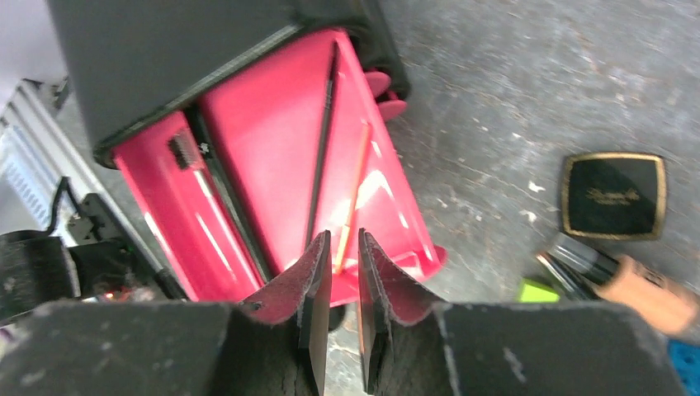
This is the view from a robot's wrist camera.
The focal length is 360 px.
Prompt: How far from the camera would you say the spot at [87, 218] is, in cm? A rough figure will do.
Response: Approximately 46 cm.

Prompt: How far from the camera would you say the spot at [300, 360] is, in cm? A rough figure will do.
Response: Approximately 6 cm.

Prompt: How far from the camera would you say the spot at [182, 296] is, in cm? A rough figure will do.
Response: Approximately 43 cm.

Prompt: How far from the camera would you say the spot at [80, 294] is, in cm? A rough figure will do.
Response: Approximately 38 cm.

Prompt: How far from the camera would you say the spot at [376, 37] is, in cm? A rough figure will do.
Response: Approximately 20 cm.

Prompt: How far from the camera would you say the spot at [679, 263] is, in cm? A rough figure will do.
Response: Approximately 27 cm.

